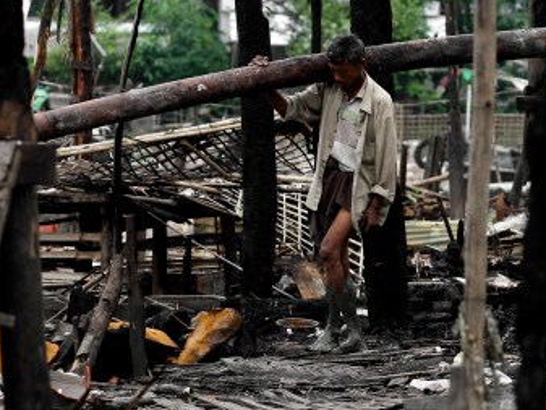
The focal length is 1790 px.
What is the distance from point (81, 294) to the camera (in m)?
12.7

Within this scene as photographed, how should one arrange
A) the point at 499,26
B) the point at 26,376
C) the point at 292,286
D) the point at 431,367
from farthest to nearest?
the point at 499,26 → the point at 292,286 → the point at 431,367 → the point at 26,376

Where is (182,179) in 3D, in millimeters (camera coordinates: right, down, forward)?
(-749, -214, 14823)

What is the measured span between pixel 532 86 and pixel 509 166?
27698mm

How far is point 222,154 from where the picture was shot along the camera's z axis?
15896 millimetres

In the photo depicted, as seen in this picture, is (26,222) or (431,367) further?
(431,367)

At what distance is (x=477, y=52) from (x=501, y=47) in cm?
503

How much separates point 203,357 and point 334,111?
1837 mm

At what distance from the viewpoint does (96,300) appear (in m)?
12.8

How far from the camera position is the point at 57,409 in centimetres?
957

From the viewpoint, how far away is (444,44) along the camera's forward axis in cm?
1183

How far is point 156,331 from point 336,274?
49.7 inches

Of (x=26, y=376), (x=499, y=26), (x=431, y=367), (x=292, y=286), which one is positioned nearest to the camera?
(x=26, y=376)

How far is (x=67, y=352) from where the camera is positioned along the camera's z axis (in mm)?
11274

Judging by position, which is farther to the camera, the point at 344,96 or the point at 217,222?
the point at 217,222

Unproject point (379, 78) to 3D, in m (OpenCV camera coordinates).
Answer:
(0.75, -0.88, 12.46)

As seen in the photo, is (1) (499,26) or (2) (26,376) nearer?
(2) (26,376)

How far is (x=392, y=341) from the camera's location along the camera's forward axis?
40.3ft

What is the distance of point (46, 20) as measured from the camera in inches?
689

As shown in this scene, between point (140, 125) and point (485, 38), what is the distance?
105 feet

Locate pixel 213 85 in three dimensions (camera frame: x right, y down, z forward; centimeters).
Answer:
(-38, -77, 1145)

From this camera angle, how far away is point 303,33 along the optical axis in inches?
1820

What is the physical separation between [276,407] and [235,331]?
2318 mm
